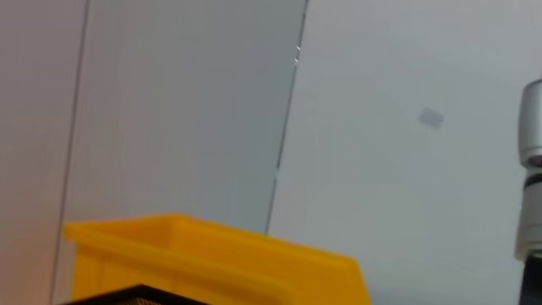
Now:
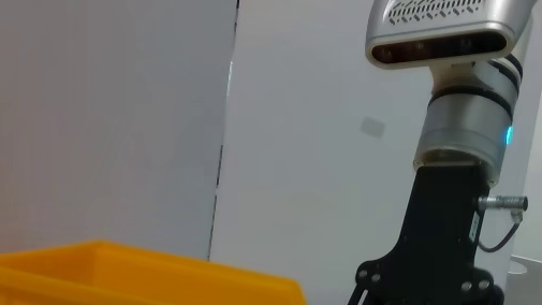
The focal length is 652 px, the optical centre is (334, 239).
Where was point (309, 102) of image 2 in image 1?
[370, 90]
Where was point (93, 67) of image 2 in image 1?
[176, 51]
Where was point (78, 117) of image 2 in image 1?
[160, 98]
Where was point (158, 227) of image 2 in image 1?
[223, 203]
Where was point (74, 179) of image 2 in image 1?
[154, 155]
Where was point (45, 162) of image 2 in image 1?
[130, 138]
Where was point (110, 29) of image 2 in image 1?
[191, 16]
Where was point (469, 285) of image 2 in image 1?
moved
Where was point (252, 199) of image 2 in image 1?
[310, 181]
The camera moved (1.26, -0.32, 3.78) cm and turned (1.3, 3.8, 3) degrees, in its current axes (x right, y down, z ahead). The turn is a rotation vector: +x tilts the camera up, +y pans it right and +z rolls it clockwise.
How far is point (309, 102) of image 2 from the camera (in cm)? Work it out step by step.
In image 1: (370, 90)
Lens distortion: small
Corrected for the turn = (370, 90) rotated by (-1.3, -3.8, -3) degrees = (319, 105)
Shift in x = 319 − 309 = 10 px
Pixels from centre = 319 − 334 = -15 px
Depth = (focal length × move right − pixels from centre × move ahead) ÷ shift = (652 × 1.26 − (-15) × 3.78) ÷ 10 = (821.52 − (-56.7)) ÷ 10 = 878.22 ÷ 10 = 87.8 cm
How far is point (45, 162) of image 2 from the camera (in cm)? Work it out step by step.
In image 1: (130, 138)
Lens distortion: small
Corrected for the turn = (130, 138) rotated by (-1.3, -3.8, -3) degrees = (77, 163)
Shift in x = 77 − 45 = 32 px
Pixels from centre = 77 − 334 = -257 px
Depth = (focal length × move right − pixels from centre × move ahead) ÷ shift = (652 × 1.26 − (-257) × 3.78) ÷ 32 = (821.52 − (-971.46)) ÷ 32 = 1792.98 ÷ 32 = 56.0 cm
